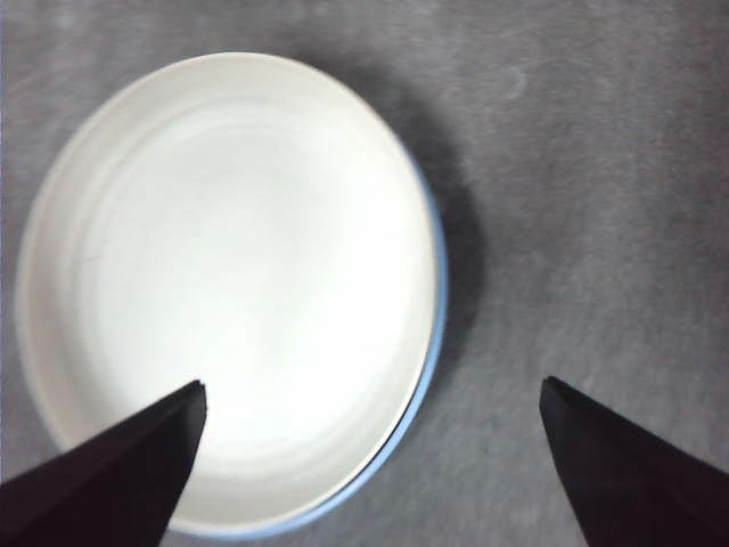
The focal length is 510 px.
> Need depth of the white plate at (229, 284) from the camera. Tell me briefly.
I'd estimate 10.0 inches.
> Is it the spot at pixel (445, 205) or the spot at pixel (5, 228) that's farther from the camera? Tell me briefly.
The spot at pixel (5, 228) is deeper.
> how far is the spot at pixel (5, 228) from the spot at pixel (10, 380) in real life
Tell me briefly.
That's roughly 3.7 inches.
> ok so the spot at pixel (254, 476) and the spot at pixel (85, 203), which one is further away from the camera in this shot
Tell me briefly.
The spot at pixel (85, 203) is further away.
> What is the depth value of the spot at pixel (10, 380)? Tell me briefly.
That's 12.0 inches.
